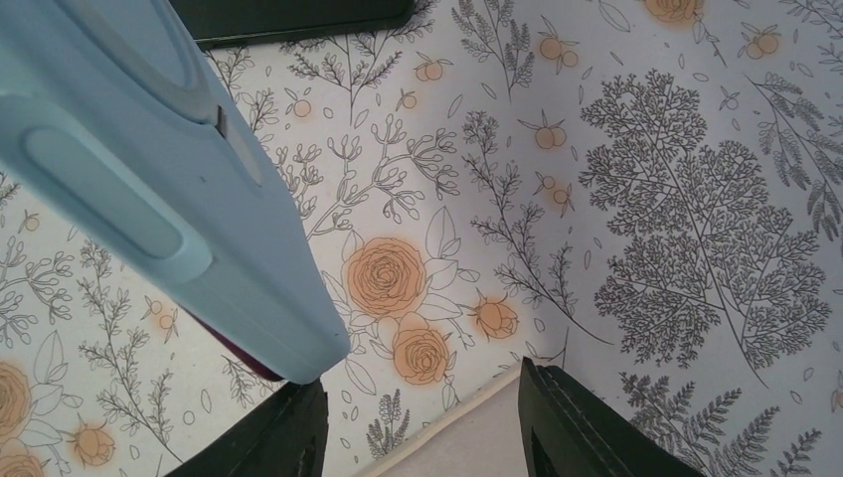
(1) Going to the phone seen at 224,22 and then back again, does the gripper move rightward first, in the camera's view?
Solution: no
(2) With the camera turning leftward, would whatever is at the centre of the current view leave the shot earlier or later than the light-blue case seen at 130,144?
Solution: earlier
(3) If the image were mistakenly rotated a full 360 degrees, which side of centre would the light-blue case seen at 130,144 land on, left or right?
Solution: left
(4) Is there more horizontal room between the phone seen at 224,22 and the left edge of the photo than between it and the right edge?
Solution: no
